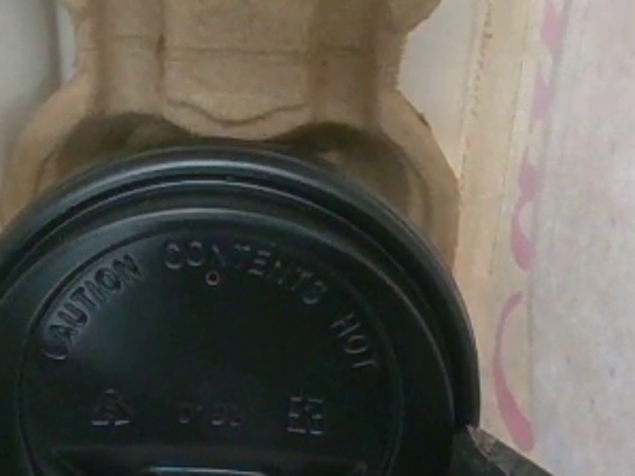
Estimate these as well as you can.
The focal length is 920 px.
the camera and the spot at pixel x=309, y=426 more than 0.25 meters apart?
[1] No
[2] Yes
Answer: 1
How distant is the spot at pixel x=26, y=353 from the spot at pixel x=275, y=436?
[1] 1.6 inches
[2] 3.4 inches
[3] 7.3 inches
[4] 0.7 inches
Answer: 1
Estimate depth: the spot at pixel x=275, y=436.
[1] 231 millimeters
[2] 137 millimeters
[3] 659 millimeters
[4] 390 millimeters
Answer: 2
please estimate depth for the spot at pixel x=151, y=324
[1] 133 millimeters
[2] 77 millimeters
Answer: 1
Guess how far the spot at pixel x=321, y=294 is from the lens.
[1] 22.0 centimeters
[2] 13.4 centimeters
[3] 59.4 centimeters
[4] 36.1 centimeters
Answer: 2
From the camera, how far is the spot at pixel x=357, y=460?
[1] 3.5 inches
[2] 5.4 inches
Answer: 2
